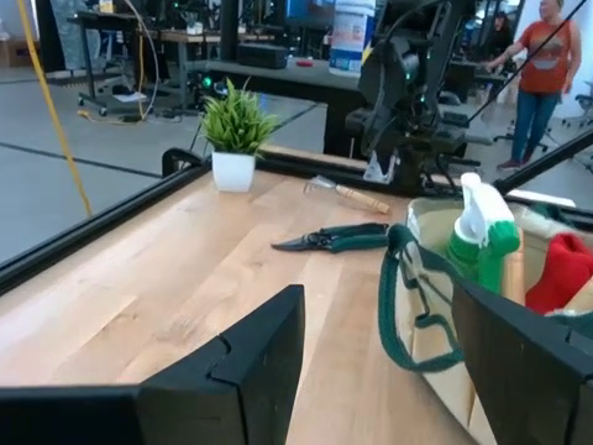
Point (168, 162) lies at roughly 29.5 in from the camera.
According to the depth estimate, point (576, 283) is 10.1 in from the camera.
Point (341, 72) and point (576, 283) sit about 38.8 in from each other.
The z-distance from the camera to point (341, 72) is 44.2 in.
